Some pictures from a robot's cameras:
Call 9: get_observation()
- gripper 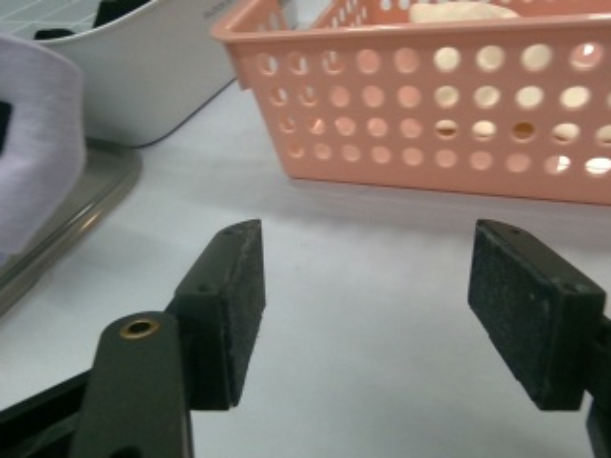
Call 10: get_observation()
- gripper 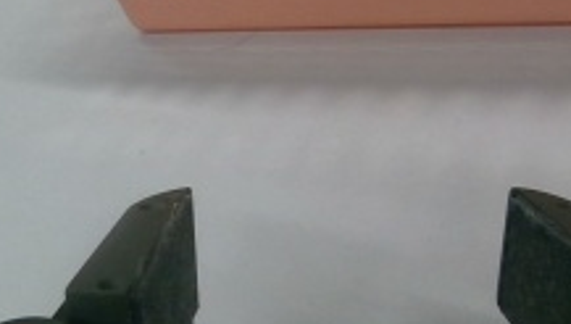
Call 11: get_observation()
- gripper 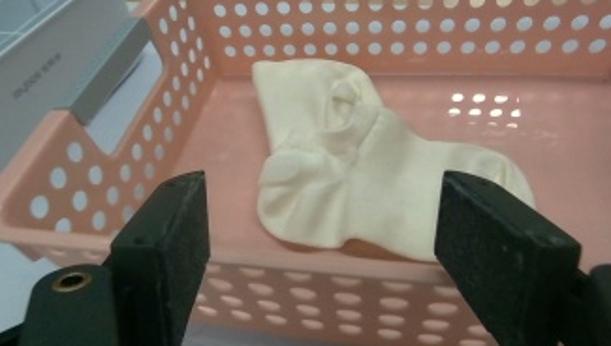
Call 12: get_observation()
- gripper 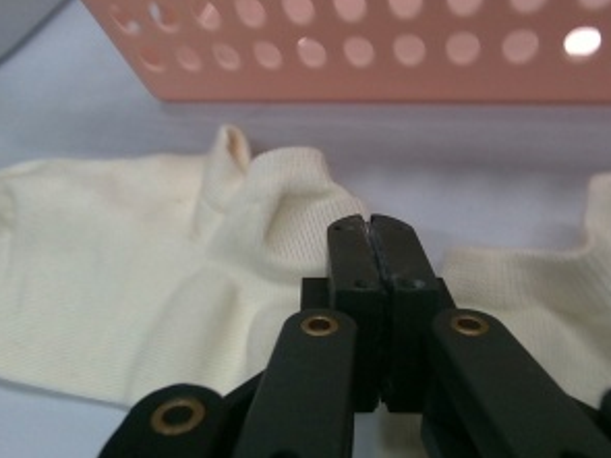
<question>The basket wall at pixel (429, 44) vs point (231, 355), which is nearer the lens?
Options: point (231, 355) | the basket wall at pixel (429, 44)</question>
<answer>point (231, 355)</answer>
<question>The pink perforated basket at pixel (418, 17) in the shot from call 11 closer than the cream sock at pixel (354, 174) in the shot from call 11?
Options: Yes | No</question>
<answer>No</answer>
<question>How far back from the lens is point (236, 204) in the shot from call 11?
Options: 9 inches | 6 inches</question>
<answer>9 inches</answer>
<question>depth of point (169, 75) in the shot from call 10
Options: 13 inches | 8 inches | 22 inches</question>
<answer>8 inches</answer>
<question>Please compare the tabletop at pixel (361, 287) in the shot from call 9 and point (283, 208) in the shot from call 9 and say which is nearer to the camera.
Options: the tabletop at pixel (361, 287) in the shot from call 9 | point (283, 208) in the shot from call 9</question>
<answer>the tabletop at pixel (361, 287) in the shot from call 9</answer>
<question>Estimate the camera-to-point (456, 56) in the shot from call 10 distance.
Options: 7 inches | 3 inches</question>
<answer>7 inches</answer>
